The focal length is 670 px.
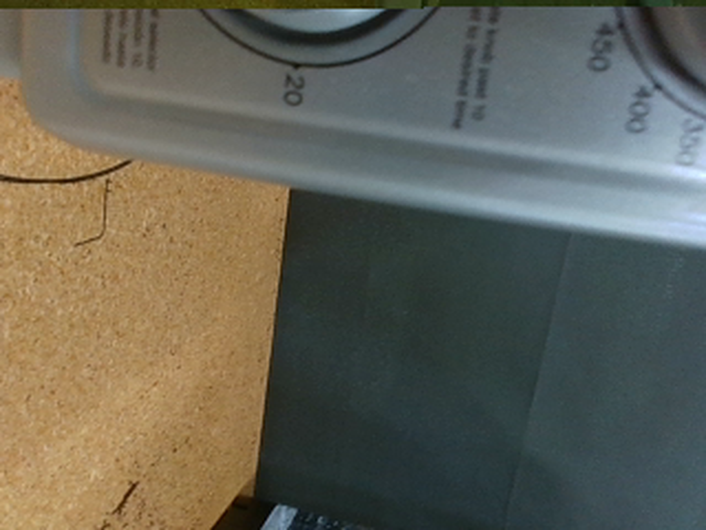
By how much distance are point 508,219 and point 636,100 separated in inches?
0.91

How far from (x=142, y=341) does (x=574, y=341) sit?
0.28m

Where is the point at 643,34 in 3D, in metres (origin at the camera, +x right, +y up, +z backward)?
(0.037, 0.030, -0.089)

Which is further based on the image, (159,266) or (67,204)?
(159,266)

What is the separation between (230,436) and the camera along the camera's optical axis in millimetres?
455

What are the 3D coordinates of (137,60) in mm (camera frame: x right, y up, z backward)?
(-32, 29, -98)

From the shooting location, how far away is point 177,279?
33.2 centimetres

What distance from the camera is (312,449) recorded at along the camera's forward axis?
0.52m

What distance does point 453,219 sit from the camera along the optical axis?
1.495ft

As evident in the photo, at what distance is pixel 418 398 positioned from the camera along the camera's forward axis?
48.8 centimetres

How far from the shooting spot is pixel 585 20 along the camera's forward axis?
9.0cm

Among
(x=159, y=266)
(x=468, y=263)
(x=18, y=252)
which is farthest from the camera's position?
(x=468, y=263)

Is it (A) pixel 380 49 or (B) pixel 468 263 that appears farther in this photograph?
(B) pixel 468 263

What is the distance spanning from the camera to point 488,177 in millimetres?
95

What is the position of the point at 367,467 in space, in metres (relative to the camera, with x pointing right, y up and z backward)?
(0.003, -0.154, -0.510)

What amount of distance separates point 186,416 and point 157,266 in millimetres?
106

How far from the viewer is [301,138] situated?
97 mm

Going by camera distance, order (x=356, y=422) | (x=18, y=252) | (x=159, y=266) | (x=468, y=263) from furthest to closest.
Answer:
(x=356, y=422), (x=468, y=263), (x=159, y=266), (x=18, y=252)

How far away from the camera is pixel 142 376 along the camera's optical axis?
0.32 meters

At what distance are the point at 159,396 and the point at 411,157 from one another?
0.913 ft

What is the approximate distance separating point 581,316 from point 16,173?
1.146 ft

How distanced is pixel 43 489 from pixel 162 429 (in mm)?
95

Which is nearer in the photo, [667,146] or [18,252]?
[667,146]
